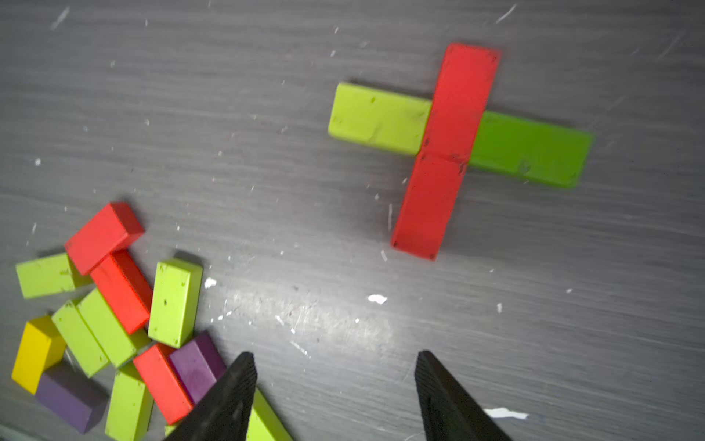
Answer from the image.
Work out which of the point at 114,325 and the point at 531,350 is closer to the camera. -> the point at 531,350
How far is the point at 592,121 from where the picture was taken? -> roughly 149 millimeters
What's farther from the viewpoint: the cross at 457,114 or the point at 177,235? -> the point at 177,235
Please tell me the depth of the point at 381,397 as seen from the camera. -> roughly 186 millimeters
Less than 400 millimeters from the camera: is that where the point at 407,92 is? (yes/no) -> yes
Distance of the cross at 457,114 relative to the point at 592,121? -> roughly 81 millimeters
In this picture, how far from the camera is the point at 308,339? -> roughly 194 millimeters
